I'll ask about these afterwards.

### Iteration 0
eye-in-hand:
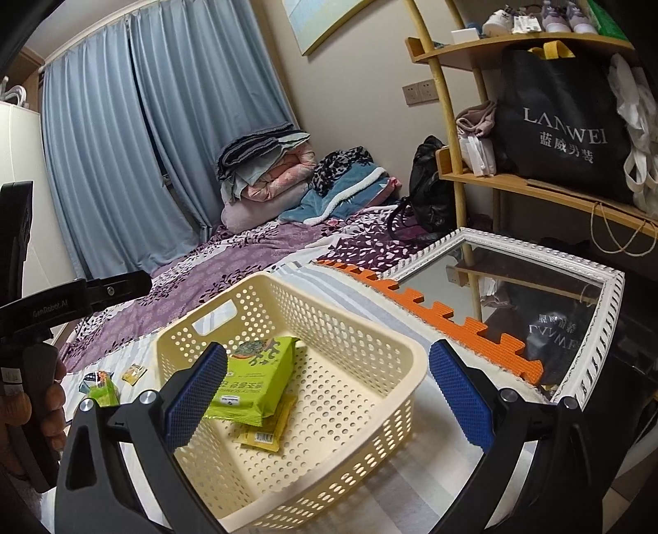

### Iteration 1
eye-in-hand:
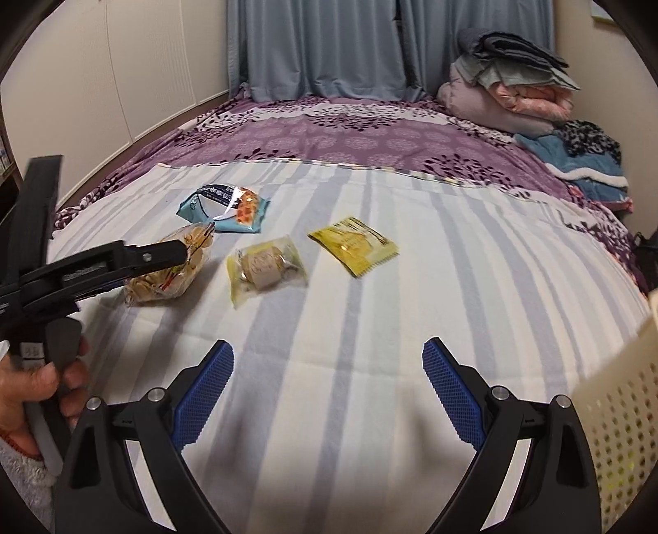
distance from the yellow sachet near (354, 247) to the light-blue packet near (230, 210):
157 mm
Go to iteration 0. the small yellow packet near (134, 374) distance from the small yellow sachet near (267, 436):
384 mm
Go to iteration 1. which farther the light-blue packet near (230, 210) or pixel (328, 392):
the light-blue packet near (230, 210)
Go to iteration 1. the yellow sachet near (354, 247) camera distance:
223 mm
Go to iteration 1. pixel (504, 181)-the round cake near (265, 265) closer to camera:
the round cake near (265, 265)
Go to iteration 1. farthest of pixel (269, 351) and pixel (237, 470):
pixel (269, 351)
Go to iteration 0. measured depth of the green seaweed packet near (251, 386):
239 mm
